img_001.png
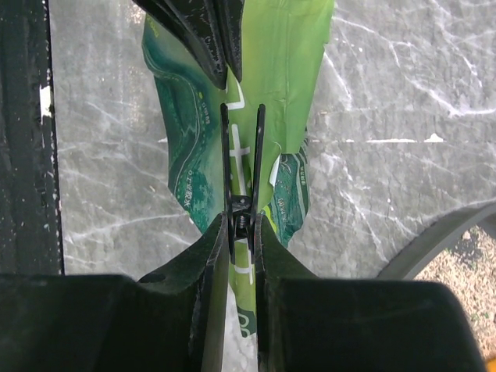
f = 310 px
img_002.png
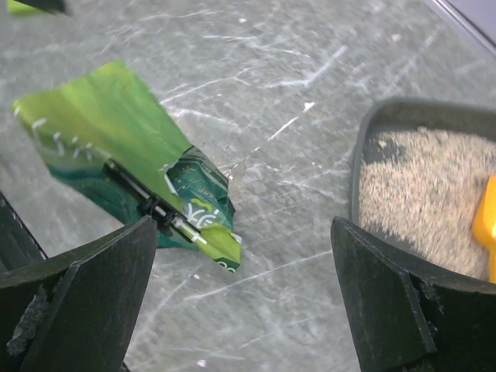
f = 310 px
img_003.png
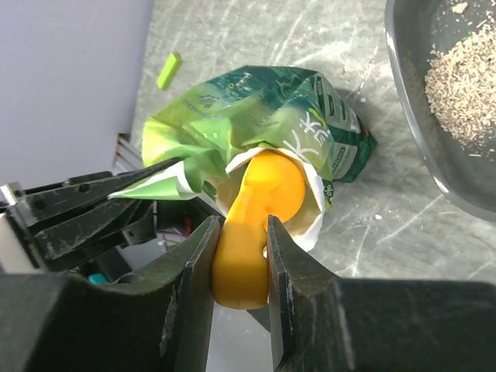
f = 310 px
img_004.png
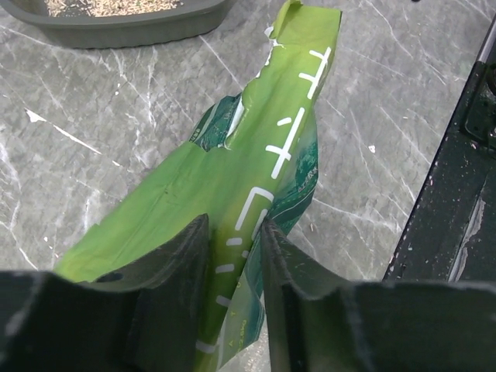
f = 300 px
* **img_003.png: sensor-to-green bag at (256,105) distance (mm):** 295
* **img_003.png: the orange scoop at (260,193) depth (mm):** 169
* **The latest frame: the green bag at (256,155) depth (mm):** 149
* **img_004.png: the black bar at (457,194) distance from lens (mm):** 356
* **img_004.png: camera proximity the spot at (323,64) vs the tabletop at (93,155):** spot at (323,64)
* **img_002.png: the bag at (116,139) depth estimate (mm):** 277
